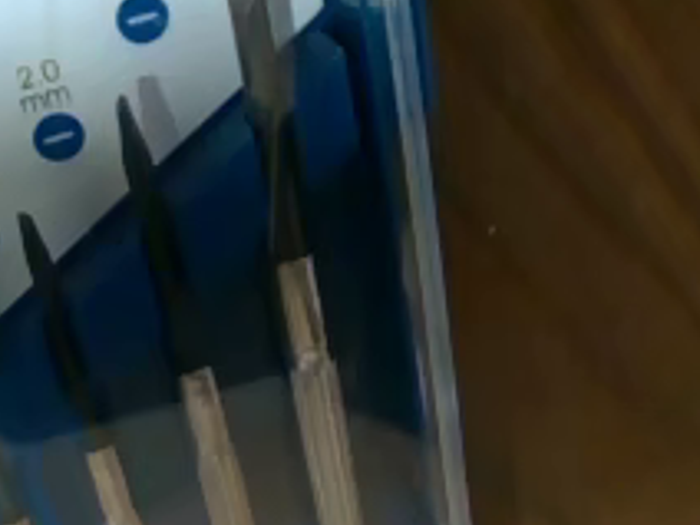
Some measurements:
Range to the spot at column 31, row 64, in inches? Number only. 3.4
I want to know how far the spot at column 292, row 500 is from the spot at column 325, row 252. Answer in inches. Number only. 1.1
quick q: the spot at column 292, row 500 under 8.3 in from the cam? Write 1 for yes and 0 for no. 1
